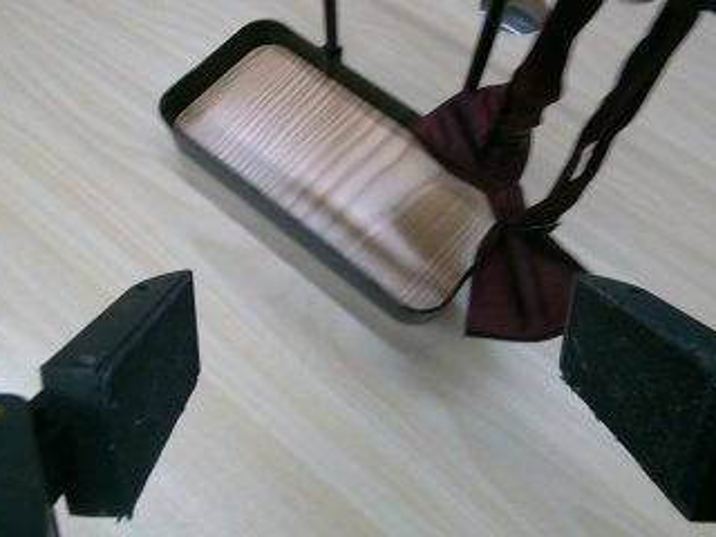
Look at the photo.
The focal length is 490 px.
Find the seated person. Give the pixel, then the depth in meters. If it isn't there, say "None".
None
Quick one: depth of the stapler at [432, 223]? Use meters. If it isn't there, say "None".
None
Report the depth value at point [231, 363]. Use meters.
0.25 m
